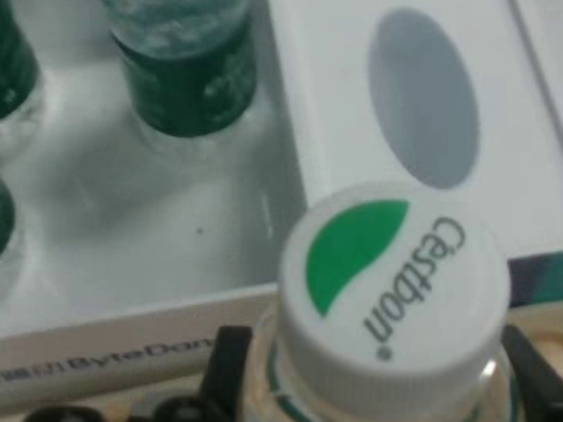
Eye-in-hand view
more distant: the point at (319, 61) or the white cap at (390, 293) = The point at (319, 61)
the point at (516, 402) depth from viewpoint = 15.7 cm
lens-to-point at (265, 42) distance = 43.5 cm
direct distance the point at (358, 202)–the white cap at (390, 293) = 1.6 cm
distance camera to the point at (358, 202) = 14.7 cm
the point at (190, 24) depth = 36.2 cm
